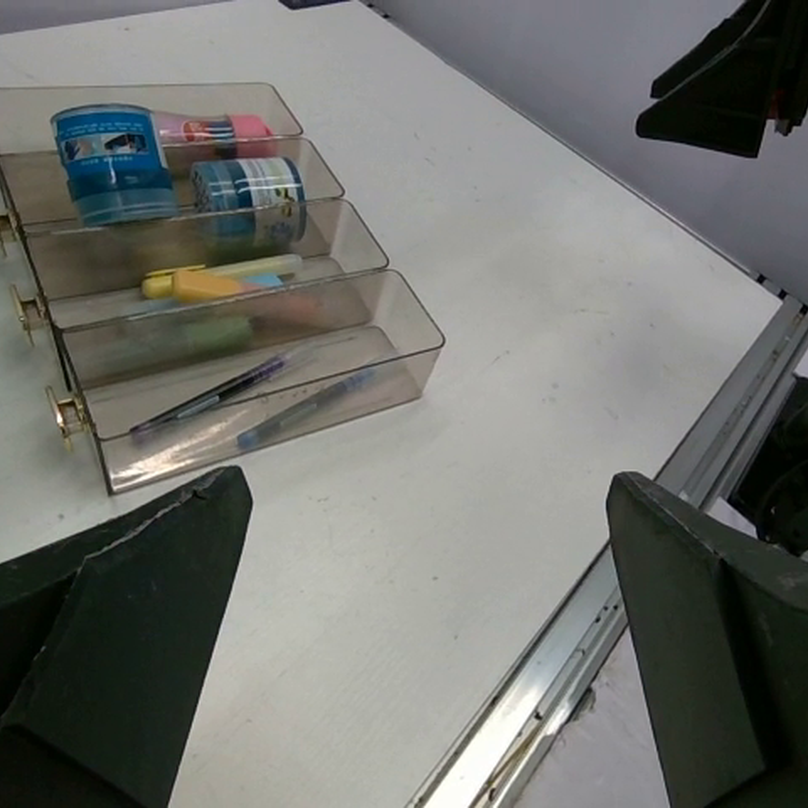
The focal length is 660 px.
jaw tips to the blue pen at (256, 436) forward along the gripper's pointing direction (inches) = 6.7
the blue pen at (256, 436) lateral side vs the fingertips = left
